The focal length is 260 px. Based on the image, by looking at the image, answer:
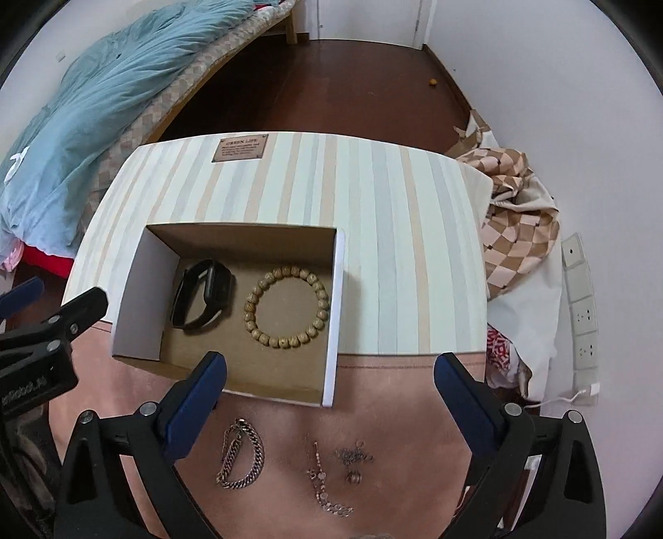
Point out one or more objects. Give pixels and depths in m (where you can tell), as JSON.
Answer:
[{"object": "wooden bead bracelet", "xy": [287, 307]}, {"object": "thick chain bracelet", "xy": [241, 453]}, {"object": "tabletop", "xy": [385, 415], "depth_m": 0.200}, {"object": "thin chain", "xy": [320, 484]}, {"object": "black watch", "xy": [202, 293]}]

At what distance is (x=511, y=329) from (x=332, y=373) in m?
0.534

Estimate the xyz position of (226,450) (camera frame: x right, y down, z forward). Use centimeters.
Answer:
(-9.6, 15.5, 18.6)

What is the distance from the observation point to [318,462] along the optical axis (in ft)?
0.607

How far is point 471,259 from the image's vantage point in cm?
24.8

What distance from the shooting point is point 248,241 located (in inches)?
7.95

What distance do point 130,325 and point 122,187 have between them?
11.07 inches

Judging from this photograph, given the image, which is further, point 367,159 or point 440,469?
point 367,159

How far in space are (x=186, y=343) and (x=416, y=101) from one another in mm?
1425

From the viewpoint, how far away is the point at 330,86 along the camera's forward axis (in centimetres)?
107.0

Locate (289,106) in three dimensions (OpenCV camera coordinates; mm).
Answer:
(-192, -836, 1001)

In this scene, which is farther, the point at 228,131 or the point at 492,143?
the point at 228,131

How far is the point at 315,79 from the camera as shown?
109.9cm

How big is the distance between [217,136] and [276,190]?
0.538 feet

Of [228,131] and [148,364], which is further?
[228,131]

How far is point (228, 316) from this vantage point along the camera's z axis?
0.226 m

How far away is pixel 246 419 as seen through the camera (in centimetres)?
19.8

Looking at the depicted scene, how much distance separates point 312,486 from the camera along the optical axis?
6.96 inches
